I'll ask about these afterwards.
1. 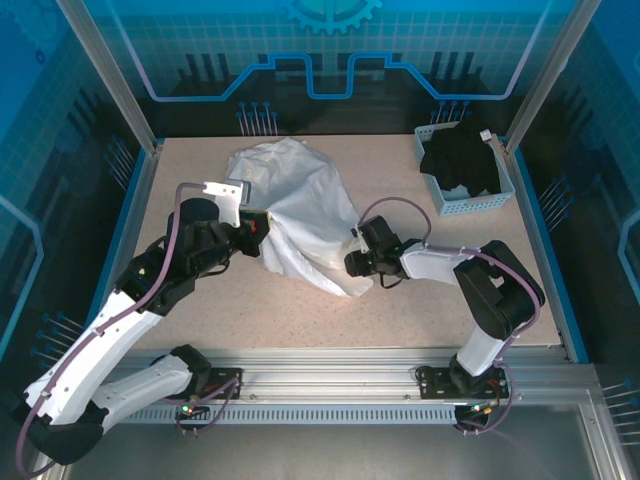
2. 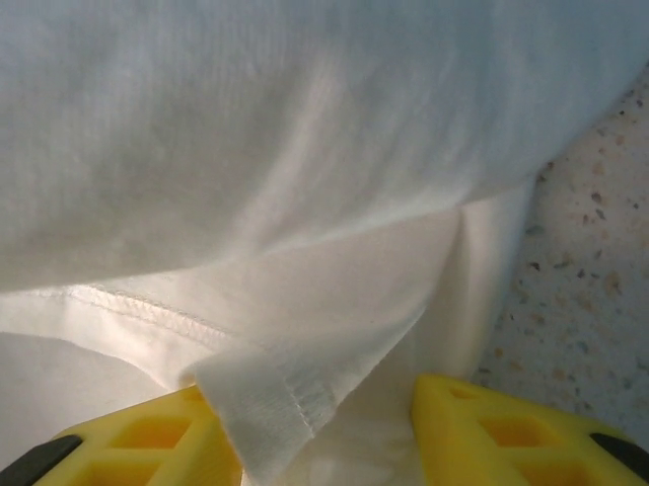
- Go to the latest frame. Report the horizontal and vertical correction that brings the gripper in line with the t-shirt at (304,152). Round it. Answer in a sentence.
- To center the t-shirt at (304,152) on the tool axis, the gripper moves 0 in to the left and 2 in up.
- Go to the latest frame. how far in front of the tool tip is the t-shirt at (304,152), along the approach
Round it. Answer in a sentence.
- Depth-wise, along the approach, the t-shirt at (304,152) lies in front of the fingers by 1 in.
